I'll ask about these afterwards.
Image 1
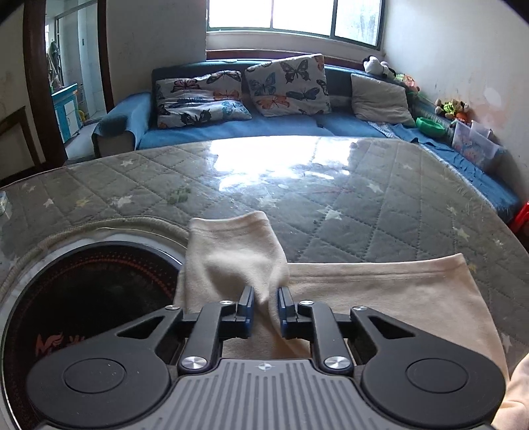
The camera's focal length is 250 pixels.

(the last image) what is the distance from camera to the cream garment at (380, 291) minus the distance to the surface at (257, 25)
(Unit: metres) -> About -1.657 m.
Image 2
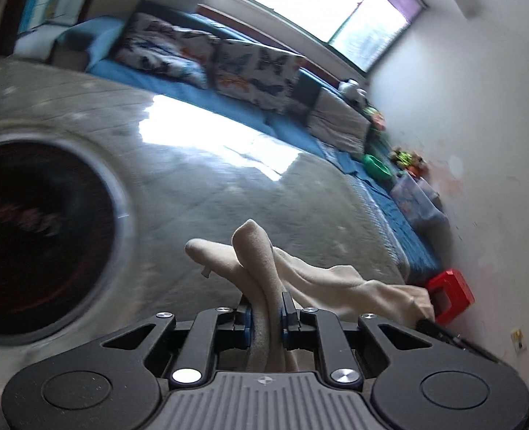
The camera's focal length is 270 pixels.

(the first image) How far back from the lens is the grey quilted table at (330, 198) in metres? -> 0.287 m from the camera.
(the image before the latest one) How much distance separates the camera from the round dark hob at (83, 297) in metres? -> Maybe 0.169 m.
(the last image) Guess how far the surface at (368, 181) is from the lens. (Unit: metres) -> It's 1.854 m away.
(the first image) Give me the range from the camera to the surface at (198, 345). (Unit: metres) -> It's about 0.071 m away.
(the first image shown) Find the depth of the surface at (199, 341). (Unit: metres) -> About 0.072 m.
